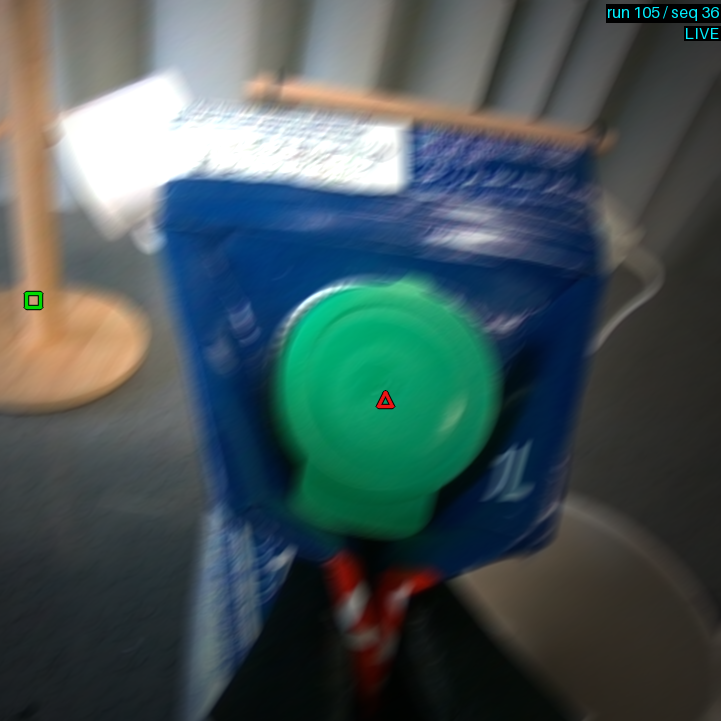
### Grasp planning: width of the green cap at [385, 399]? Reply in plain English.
Probably around 2.9 cm.

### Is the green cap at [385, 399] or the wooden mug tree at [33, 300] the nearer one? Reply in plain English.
Looks like the green cap.

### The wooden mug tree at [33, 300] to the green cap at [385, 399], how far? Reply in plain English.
Roughly 33.3 cm.

